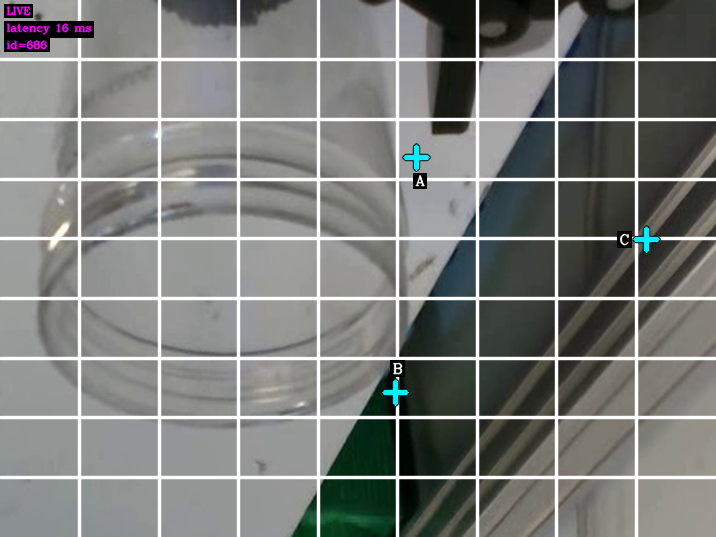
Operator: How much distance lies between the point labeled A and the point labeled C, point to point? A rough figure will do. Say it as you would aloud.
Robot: seventeen centimetres
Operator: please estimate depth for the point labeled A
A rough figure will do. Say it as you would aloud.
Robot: thirty-nine centimetres
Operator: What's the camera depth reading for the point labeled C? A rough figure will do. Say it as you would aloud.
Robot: fifty centimetres
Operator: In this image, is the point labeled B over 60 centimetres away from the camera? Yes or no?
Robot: yes
